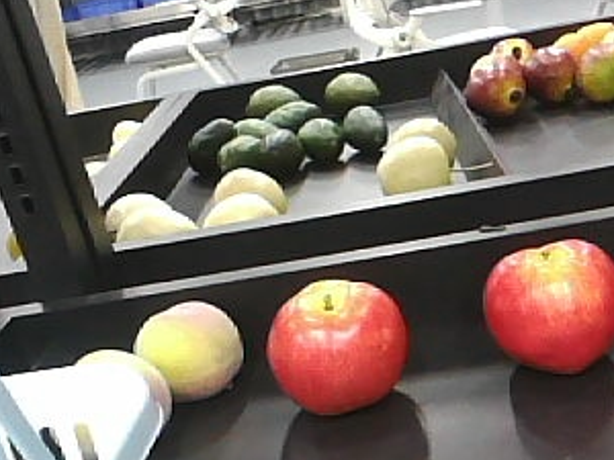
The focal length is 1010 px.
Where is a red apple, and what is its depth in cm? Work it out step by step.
Location: (338, 338)
Opposite edges: (267, 347), (406, 347)
Span in pixels = 406 - 267 = 139 px
Real span: about 9.6 cm
Distance from the camera = focal length * real span / span in pixels = 1010 * 9.6 / 139 = 69.8 cm
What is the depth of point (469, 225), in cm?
89.6
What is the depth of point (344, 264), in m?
0.795
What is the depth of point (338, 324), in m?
0.677
